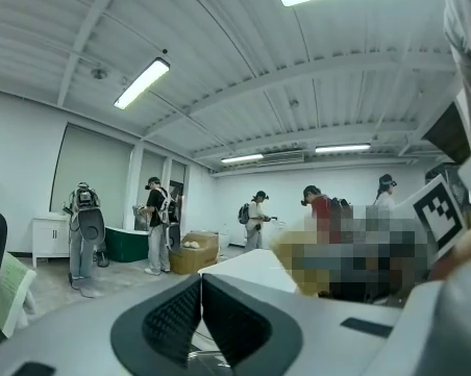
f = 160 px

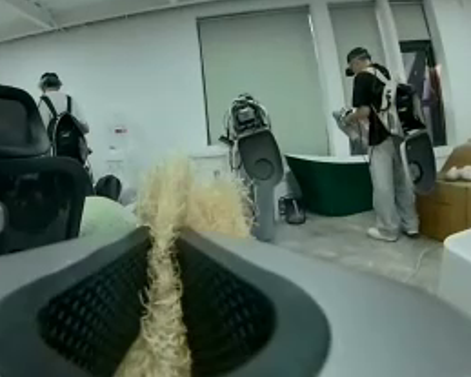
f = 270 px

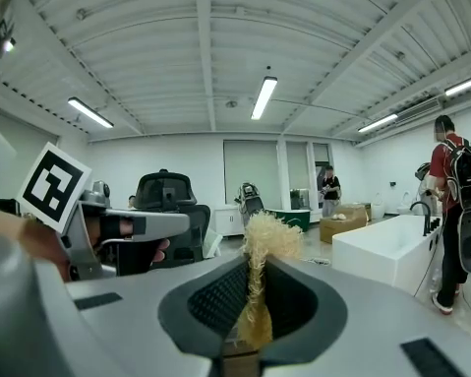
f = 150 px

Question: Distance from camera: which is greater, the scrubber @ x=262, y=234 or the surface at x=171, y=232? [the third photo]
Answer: surface at x=171, y=232

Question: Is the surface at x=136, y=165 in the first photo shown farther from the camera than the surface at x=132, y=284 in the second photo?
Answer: yes

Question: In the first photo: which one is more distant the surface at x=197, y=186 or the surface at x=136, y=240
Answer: surface at x=197, y=186

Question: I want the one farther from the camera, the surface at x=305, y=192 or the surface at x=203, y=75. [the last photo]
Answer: surface at x=305, y=192

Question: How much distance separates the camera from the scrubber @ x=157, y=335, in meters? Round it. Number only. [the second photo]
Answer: 0.1

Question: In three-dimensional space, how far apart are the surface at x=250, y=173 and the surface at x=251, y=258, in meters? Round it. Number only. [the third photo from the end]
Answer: 3.9

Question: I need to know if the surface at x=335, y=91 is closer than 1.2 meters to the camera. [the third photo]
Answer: no

